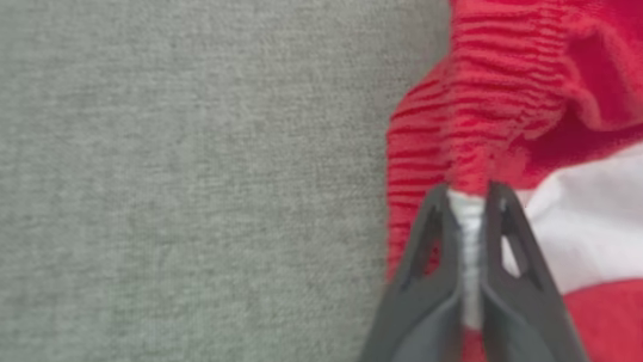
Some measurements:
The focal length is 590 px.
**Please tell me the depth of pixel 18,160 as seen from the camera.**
13.7 cm

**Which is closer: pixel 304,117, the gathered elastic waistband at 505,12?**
the gathered elastic waistband at 505,12

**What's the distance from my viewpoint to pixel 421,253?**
8.7 cm

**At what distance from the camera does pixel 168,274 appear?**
12.2 cm

